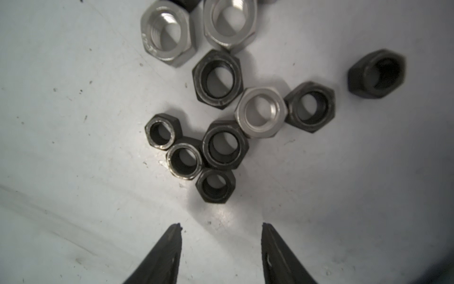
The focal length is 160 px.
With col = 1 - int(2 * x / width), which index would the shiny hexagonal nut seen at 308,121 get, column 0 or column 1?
column 0
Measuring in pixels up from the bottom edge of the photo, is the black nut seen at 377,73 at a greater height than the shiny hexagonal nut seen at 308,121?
yes
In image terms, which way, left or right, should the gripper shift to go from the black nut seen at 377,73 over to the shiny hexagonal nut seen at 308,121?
left
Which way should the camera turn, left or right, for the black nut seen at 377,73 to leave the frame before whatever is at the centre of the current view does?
left
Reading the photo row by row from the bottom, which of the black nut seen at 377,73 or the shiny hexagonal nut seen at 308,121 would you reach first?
the shiny hexagonal nut
